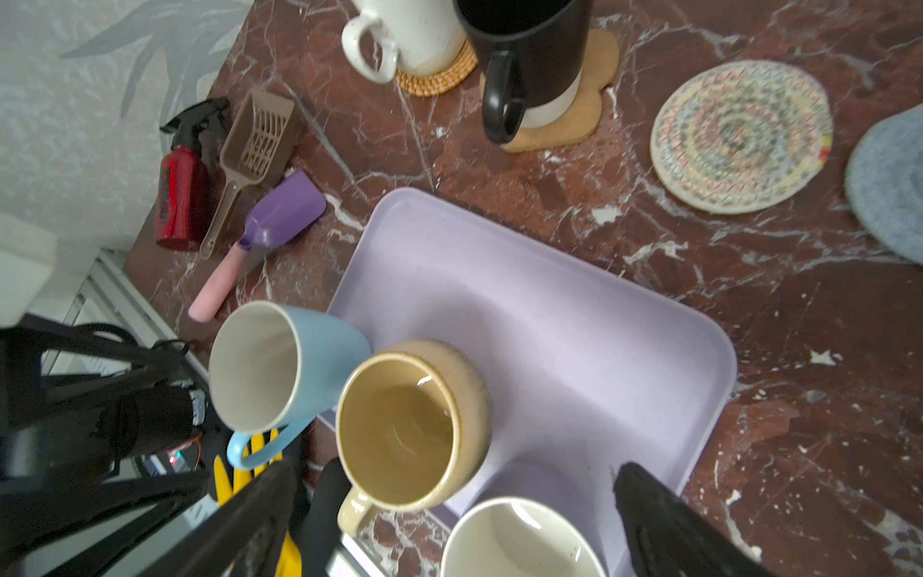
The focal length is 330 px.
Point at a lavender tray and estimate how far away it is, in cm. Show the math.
Position in the image: (607, 367)
Endpoints: (453, 524), (570, 256)
Apparent size = √((570 - 453)² + (524 - 256)²) = 292 px
Real size ≈ 22.1 cm
Depth = focal length × real size / apparent size = 330 × 22.1 / 292 = 25.0 cm
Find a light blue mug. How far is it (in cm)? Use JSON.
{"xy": [286, 353], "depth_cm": 27.7}
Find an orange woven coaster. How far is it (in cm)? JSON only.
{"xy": [434, 85], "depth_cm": 32.9}
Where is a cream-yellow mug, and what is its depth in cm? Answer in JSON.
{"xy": [415, 401], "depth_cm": 26.9}
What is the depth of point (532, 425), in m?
0.26
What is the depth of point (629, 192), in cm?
25.8
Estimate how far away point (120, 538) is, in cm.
14.6
